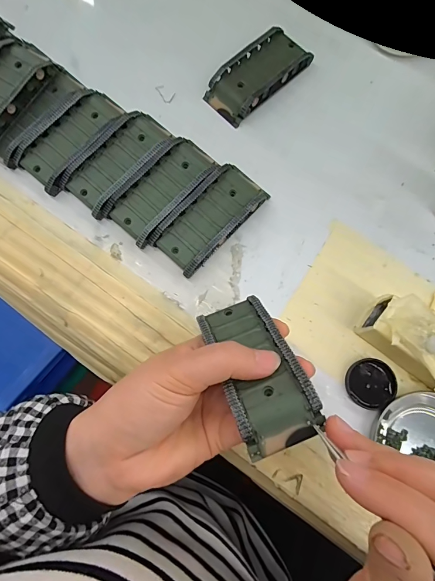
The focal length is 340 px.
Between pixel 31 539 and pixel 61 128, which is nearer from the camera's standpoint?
pixel 31 539

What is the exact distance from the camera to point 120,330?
255mm

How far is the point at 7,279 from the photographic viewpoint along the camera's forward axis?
0.266 m

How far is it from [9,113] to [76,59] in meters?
0.091

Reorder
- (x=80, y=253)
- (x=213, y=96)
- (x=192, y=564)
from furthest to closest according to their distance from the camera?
(x=213, y=96)
(x=80, y=253)
(x=192, y=564)

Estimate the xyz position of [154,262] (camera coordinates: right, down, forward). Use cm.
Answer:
(-5.1, -2.2, 27.7)

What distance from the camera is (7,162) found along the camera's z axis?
282mm

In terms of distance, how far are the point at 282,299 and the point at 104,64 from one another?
0.272 meters

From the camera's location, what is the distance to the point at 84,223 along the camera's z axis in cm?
28.3

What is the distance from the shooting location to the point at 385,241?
282 millimetres

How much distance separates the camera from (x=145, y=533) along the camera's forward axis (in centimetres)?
22.6

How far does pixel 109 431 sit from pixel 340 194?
0.250 metres

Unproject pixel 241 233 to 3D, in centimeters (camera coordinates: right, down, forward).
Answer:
(2.0, -4.7, 28.2)

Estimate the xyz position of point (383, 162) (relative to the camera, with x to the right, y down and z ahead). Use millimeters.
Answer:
(146, -112, 301)

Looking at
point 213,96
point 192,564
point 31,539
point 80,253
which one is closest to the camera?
point 31,539

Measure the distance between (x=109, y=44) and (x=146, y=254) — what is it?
217 mm

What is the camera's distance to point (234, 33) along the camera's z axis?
309 mm

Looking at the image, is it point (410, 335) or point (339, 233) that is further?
point (339, 233)

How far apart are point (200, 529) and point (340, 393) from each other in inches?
6.14

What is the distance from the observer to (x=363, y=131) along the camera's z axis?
0.309 meters

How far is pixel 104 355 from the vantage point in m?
0.255

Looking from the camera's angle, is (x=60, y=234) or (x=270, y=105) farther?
(x=270, y=105)

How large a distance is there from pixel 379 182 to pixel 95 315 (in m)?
0.259
